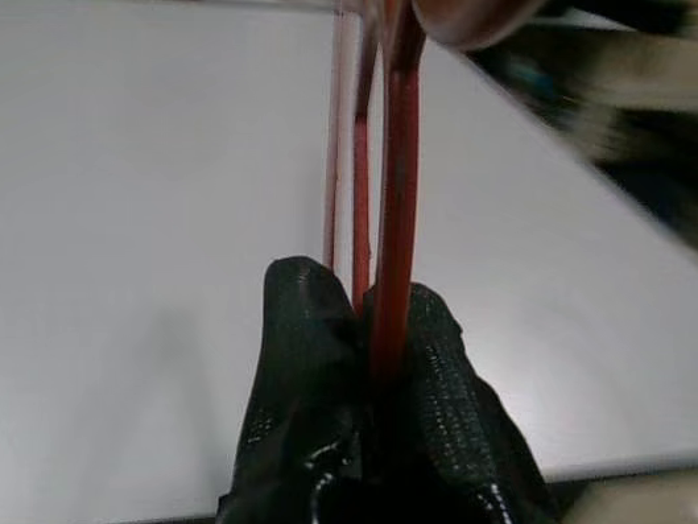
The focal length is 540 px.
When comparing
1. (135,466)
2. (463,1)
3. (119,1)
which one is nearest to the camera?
(463,1)

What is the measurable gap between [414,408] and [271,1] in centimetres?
87.8

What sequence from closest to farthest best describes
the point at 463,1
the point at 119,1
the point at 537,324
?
the point at 463,1 < the point at 537,324 < the point at 119,1

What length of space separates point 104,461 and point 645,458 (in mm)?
217

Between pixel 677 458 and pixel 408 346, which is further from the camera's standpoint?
pixel 677 458

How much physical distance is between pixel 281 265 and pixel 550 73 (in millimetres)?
1032

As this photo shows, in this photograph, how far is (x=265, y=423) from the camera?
0.200 ft

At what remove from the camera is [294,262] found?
87 millimetres

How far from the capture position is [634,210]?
16.27 inches

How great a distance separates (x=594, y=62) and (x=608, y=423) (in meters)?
0.882

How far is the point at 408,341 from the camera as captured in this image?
71 millimetres

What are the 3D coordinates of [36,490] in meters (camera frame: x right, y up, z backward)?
(-0.104, -0.076, -0.171)

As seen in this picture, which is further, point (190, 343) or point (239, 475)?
point (190, 343)

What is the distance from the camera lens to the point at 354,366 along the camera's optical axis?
0.066 m

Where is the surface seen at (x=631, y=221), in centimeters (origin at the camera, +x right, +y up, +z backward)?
(20.6, 3.0, -39.9)

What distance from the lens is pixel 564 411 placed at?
24.1 centimetres

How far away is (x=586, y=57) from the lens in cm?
95.8

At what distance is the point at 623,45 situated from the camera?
926 millimetres

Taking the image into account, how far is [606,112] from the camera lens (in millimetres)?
1000

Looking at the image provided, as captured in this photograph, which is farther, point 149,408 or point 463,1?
point 149,408

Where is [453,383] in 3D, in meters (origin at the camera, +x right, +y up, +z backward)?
(0.012, -0.015, -0.064)

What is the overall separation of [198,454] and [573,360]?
0.183 m

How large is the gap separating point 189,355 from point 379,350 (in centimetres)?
17.7
